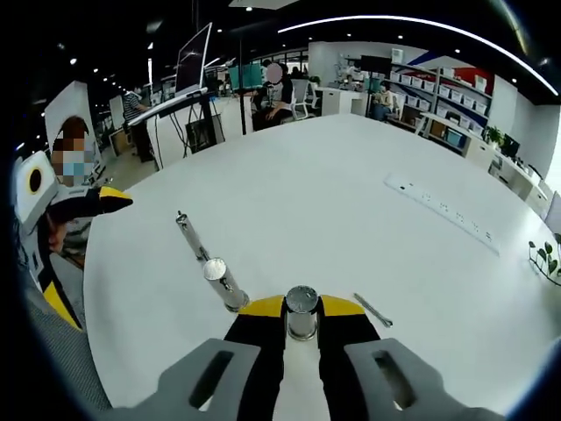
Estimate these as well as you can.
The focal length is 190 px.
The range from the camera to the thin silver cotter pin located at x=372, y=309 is fifteen centimetres.
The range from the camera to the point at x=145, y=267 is eighteen centimetres.
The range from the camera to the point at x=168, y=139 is one hundred forty-eight centimetres.
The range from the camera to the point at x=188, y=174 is thirty-six centimetres.
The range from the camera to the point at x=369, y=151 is forty-five centimetres.
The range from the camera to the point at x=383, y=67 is two hundred forty-four centimetres.
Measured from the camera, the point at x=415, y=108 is three hundred thirty-eight centimetres away.
